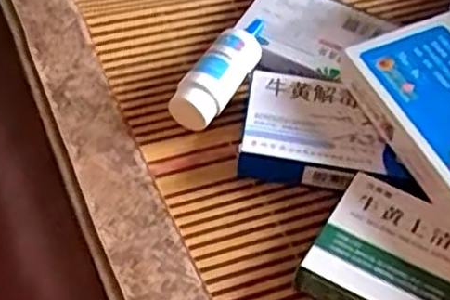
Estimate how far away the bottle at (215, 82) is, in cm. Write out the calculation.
Edges: (261, 23), (178, 124)
True span ~ 8.7 cm
Span in pixels = sqrt((261 - 178)**2 + (124 - 23)**2) = 131 px
Focal length ~ 710 px
Distance from the camera = focal length * true span / span in pixels = 710 * 8.7 / 131 = 47.2 cm
